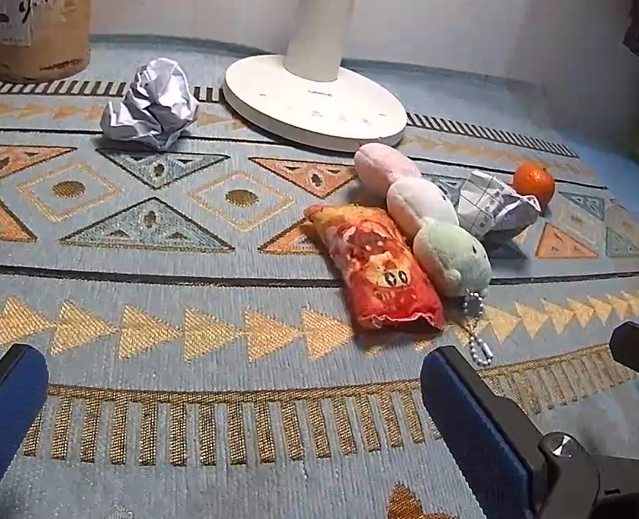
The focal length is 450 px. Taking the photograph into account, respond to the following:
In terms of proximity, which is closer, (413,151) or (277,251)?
(277,251)

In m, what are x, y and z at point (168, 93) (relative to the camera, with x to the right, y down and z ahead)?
(-0.091, -0.103, 0.253)

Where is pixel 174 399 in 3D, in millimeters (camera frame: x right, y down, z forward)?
(-53, 54, 158)

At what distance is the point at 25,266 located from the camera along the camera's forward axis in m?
0.18

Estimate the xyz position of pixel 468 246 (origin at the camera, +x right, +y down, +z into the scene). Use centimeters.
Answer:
(7.6, -0.6, 21.9)

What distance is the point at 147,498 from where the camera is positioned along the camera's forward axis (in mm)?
128

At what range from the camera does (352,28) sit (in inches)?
16.81

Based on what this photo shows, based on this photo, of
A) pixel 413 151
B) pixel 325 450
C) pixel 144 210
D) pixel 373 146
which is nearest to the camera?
pixel 325 450

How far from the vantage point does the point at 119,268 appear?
0.19 m

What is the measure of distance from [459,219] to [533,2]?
14.94 inches

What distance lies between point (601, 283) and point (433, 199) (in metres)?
0.18

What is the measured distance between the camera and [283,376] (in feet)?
0.59

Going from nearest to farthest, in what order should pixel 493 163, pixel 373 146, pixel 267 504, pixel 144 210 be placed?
pixel 267 504 → pixel 144 210 → pixel 373 146 → pixel 493 163

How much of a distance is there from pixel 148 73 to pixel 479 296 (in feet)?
0.80

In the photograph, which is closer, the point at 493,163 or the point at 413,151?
the point at 413,151

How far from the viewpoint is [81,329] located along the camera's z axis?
0.17 metres

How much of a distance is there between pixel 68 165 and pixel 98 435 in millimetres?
173

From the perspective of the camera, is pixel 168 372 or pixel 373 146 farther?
pixel 373 146

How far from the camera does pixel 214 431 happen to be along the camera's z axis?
154mm

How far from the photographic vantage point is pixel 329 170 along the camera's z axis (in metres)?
0.30

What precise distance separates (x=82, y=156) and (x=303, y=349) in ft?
0.60

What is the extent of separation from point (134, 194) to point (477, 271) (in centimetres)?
19.0

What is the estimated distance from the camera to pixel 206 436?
0.498ft
